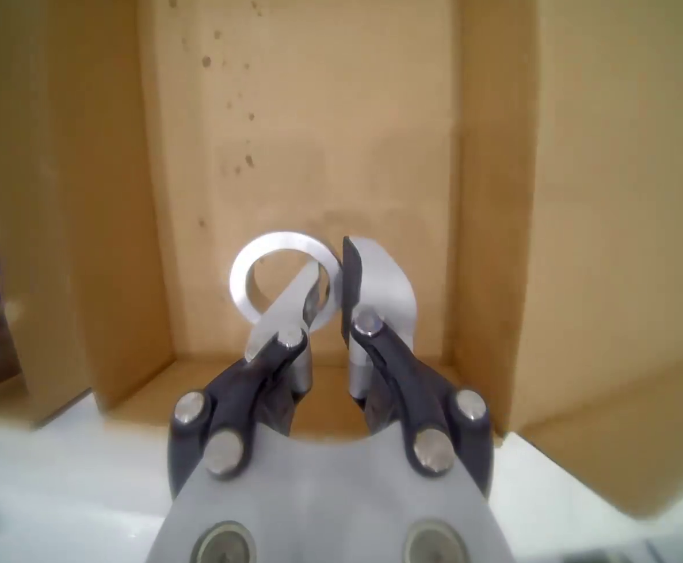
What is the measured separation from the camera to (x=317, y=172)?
0.556ft

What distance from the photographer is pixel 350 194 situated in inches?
6.76

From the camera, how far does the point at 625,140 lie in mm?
106

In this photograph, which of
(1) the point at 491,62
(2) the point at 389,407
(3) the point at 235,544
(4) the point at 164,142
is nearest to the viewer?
(3) the point at 235,544

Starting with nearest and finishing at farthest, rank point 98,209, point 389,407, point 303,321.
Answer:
point 389,407 → point 303,321 → point 98,209

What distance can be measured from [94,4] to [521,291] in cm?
26.3

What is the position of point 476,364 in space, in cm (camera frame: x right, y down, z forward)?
(7.6, 4.7, 15.7)

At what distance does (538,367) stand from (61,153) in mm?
245

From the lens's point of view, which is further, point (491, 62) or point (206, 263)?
point (206, 263)

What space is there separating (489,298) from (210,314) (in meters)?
0.180

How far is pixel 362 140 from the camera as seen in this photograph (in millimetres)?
164

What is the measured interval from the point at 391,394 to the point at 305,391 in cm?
3.3

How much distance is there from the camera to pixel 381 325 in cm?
9.0

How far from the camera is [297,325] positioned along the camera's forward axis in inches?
3.59

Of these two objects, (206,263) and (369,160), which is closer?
(369,160)

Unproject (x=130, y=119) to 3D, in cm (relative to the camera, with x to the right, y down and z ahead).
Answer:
(-12.9, -9.9, 15.4)

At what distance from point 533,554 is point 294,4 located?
463 millimetres

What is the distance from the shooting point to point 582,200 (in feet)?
0.351

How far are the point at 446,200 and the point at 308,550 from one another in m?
0.170

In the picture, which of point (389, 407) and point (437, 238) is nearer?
point (389, 407)

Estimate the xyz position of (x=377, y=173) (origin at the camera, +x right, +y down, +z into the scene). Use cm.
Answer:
(2.2, -6.7, 16.8)

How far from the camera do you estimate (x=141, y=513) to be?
9.89 inches

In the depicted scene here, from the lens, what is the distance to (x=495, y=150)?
0.125 meters
